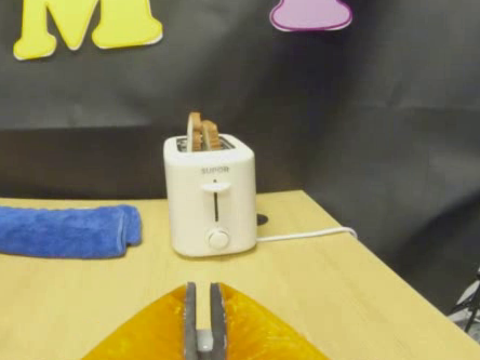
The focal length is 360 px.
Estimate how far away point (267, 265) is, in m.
0.451
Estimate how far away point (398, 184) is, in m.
0.628
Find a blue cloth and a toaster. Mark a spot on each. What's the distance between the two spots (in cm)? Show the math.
Blue cloth: at (61, 234), depth: about 56.9 cm
Toaster: at (210, 176), depth: about 45.2 cm
Offset across the image: about 27.8 cm
Depth offset = 56.9 - 45.2 = 11.7 cm
Total distance = sqrt(offset across the image^2 + depth offset^2) = sqrt(27.8^2 + 11.7^2) = 30.2 cm
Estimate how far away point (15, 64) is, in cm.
72.3
